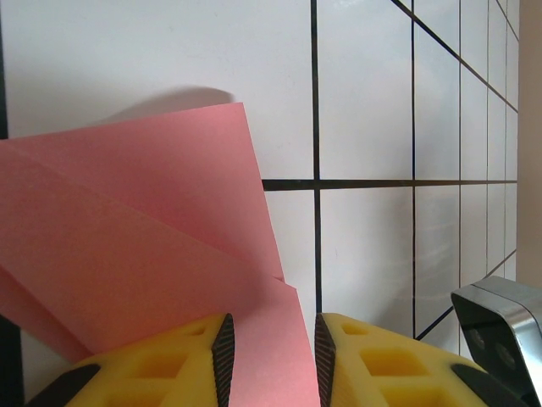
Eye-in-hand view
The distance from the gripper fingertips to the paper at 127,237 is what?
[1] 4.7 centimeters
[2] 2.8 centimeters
1
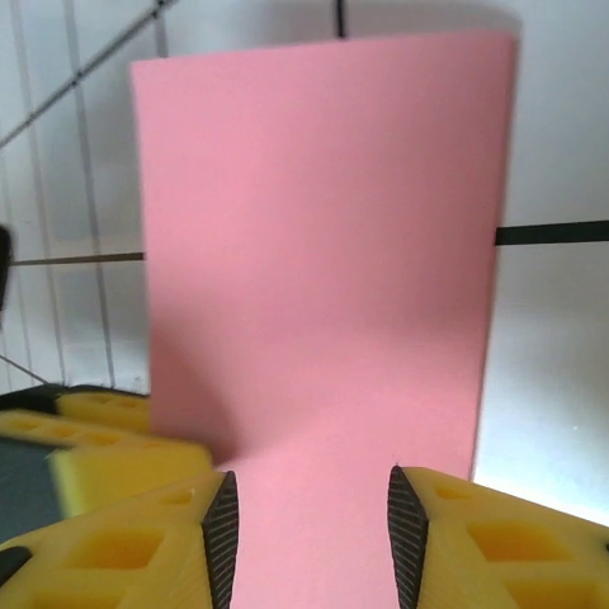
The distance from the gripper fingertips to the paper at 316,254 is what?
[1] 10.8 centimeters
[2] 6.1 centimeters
2
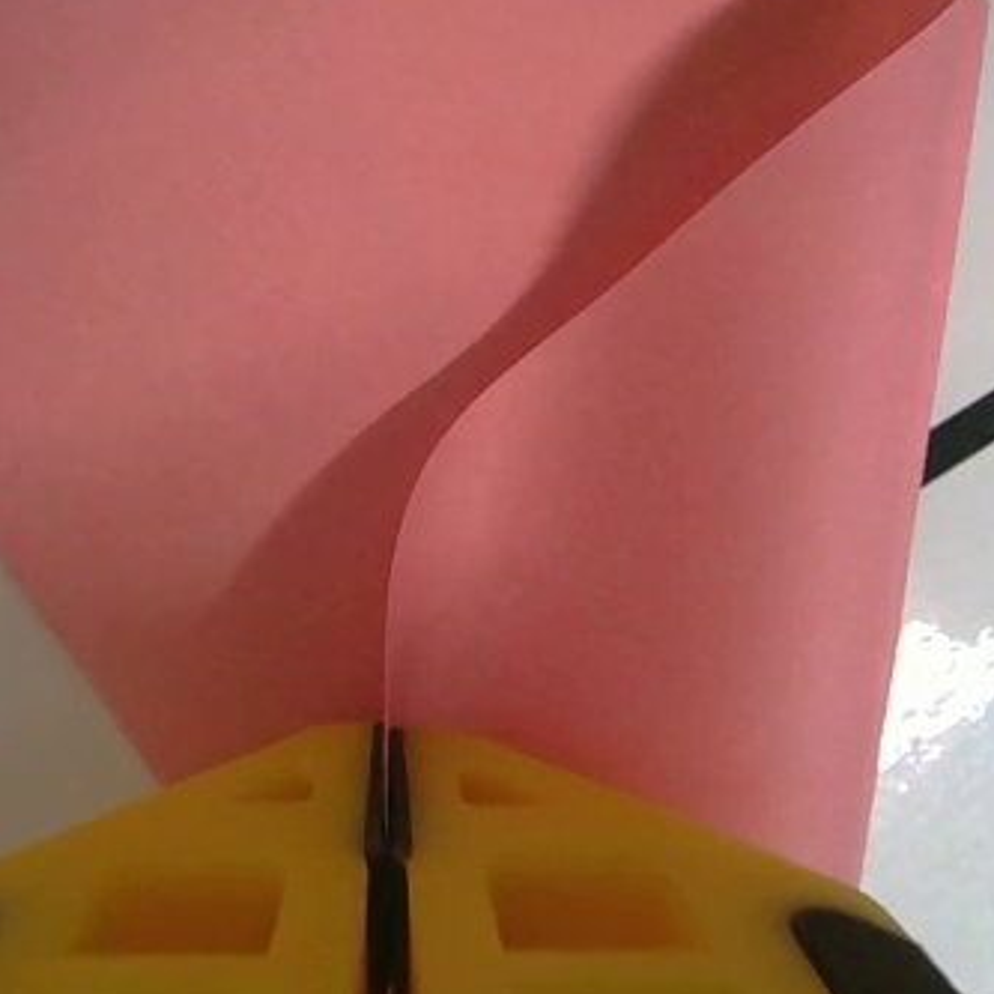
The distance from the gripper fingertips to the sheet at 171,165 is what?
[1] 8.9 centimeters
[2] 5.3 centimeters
2
